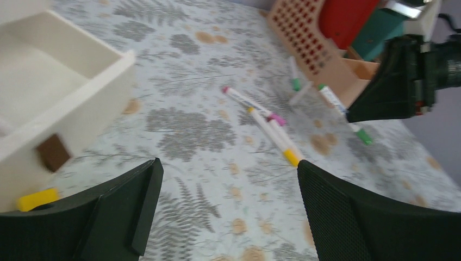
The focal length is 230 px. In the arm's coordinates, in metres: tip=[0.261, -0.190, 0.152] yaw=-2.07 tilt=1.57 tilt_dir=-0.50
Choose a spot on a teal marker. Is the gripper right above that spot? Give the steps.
Teal marker: pixel (295, 80)
Going straight down, the gripper lands at: (174, 228)
Offset right in the image ≈ 0.220 m
Offset up in the image ≈ 0.358 m
Image right, in the arm's axes = (cos(yaw), sin(yaw)) = (cos(-2.07), sin(-2.07)) = (-0.479, -0.878)
Image up, in the arm's axes = (-sin(yaw), cos(yaw)) = (0.878, -0.479)
Move = offset right × image right + offset up × image up = 0.220 × (-0.479, -0.878) + 0.358 × (0.878, -0.479) = (0.209, -0.365) m
Goal = tip + move = (0.261, -0.190) + (0.209, -0.365) = (0.470, -0.555) m
Distance to move = √(0.209² + (-0.365)²) = 0.421 m
Lined up (within 0.02 m)? 0.421 ≥ 0.02, so no
